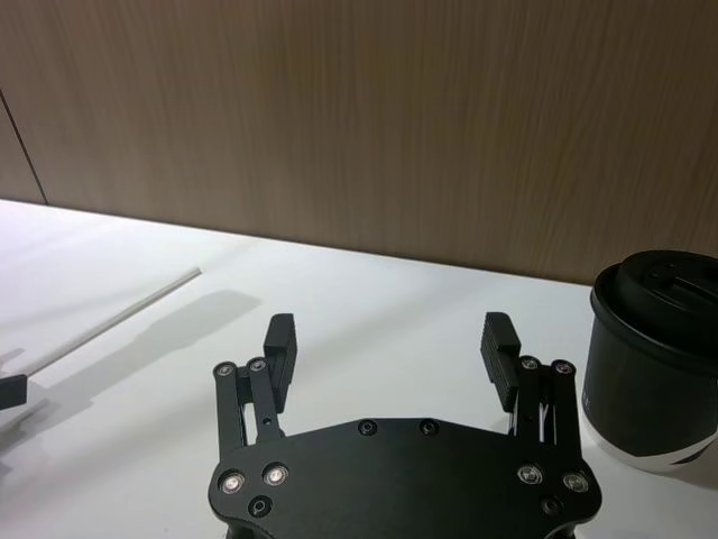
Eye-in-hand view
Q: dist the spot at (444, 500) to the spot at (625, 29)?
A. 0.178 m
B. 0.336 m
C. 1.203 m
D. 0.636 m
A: B. 0.336 m
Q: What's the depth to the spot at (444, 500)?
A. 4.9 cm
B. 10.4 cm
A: B. 10.4 cm
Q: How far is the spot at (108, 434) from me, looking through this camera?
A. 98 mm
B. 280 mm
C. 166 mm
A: B. 280 mm
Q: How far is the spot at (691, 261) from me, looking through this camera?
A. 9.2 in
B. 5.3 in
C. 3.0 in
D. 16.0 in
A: A. 9.2 in
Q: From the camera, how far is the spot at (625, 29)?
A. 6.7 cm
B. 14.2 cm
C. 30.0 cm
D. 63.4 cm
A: C. 30.0 cm
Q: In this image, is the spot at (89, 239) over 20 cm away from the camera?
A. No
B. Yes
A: B. Yes
